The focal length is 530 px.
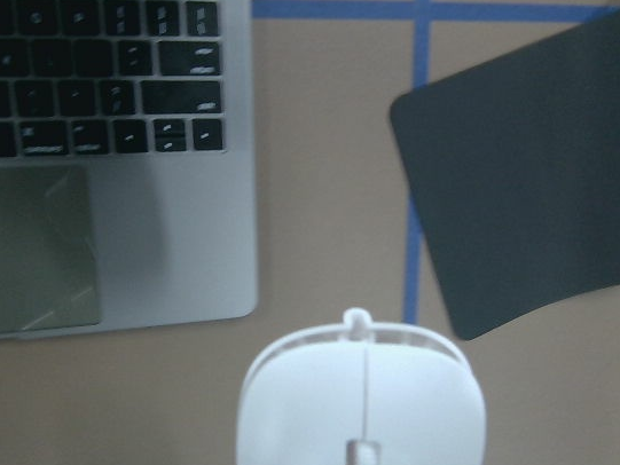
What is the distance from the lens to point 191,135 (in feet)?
0.914

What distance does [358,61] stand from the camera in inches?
11.96

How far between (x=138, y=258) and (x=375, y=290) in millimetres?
144

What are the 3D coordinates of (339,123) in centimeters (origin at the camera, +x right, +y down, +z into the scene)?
(1.7, -6.3, 30.9)

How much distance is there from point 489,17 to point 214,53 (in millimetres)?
161

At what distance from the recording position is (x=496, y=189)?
0.332m

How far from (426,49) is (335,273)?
0.141 meters

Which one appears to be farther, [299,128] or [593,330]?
[593,330]

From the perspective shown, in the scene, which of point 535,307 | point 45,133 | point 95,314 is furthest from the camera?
point 535,307

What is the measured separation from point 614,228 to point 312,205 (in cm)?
20.4

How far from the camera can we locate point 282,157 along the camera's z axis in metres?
0.305

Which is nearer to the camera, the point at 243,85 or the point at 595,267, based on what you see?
the point at 243,85

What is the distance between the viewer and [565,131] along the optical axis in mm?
330

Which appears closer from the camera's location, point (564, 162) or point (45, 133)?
point (45, 133)

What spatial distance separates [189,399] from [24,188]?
153 mm

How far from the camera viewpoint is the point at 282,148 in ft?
0.999

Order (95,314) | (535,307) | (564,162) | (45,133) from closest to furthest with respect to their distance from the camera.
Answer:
(45,133)
(95,314)
(564,162)
(535,307)

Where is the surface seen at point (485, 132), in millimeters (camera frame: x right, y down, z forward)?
(106, -61, 324)

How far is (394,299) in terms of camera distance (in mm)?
338

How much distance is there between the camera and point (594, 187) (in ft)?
1.118

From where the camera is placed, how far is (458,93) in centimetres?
31.6

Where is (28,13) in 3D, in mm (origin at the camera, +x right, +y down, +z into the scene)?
(-132, -102, 250)

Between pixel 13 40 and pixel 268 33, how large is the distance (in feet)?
0.407
